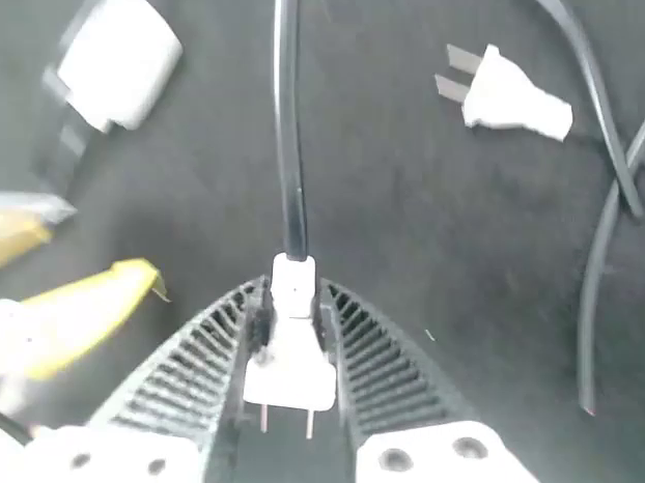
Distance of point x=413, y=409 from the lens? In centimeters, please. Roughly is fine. 9
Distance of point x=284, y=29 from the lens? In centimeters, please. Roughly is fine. 11
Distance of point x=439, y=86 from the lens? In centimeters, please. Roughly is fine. 20
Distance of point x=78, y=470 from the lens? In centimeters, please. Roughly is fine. 7
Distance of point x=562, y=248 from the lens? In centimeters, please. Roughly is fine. 18
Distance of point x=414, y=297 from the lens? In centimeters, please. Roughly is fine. 19
